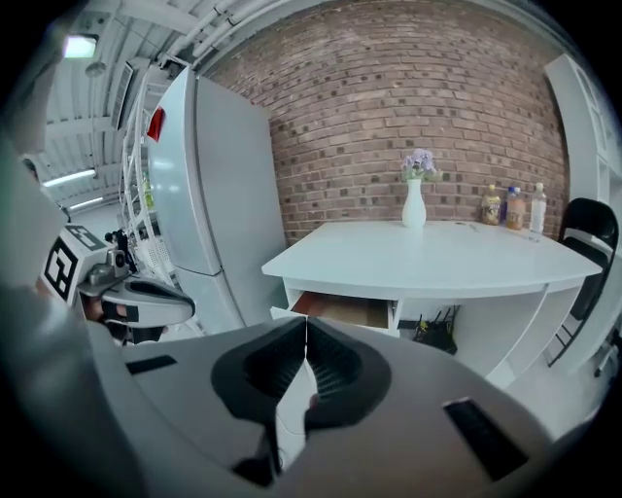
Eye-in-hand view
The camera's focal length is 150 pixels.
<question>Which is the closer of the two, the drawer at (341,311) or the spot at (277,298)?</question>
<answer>The drawer at (341,311)</answer>
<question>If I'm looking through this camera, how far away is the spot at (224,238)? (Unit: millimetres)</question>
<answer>526 millimeters</answer>
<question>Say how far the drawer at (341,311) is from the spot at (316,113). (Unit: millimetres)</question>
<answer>990 millimeters</answer>
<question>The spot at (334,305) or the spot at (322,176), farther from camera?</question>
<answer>The spot at (322,176)</answer>
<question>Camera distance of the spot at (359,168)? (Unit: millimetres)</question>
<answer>704 millimeters</answer>
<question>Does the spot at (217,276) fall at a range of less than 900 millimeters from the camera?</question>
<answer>Yes</answer>
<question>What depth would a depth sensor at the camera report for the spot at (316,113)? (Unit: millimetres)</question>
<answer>670 millimeters</answer>
